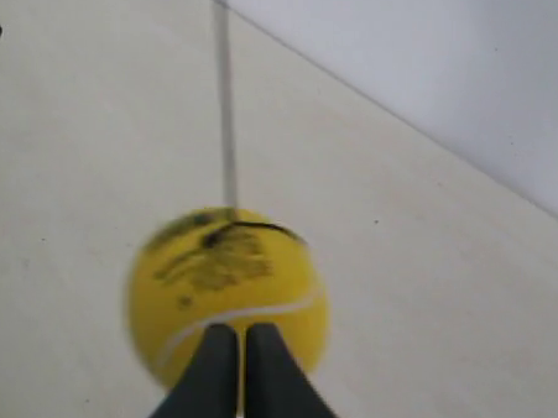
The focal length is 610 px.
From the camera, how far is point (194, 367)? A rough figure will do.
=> 0.10 m
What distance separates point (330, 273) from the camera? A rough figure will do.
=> 0.42 m
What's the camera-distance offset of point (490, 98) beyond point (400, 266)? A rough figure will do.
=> 0.09 m
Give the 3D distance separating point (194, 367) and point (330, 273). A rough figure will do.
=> 0.33 m
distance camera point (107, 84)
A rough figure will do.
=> 0.59 m
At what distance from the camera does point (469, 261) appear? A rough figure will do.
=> 0.46 m
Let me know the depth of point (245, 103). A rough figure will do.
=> 0.60 m
